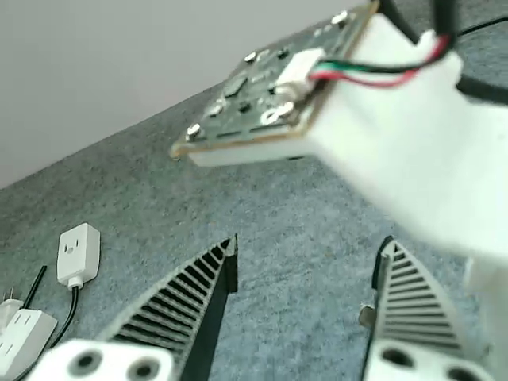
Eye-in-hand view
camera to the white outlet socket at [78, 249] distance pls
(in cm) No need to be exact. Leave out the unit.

30

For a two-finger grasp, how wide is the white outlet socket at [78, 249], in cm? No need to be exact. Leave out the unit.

4

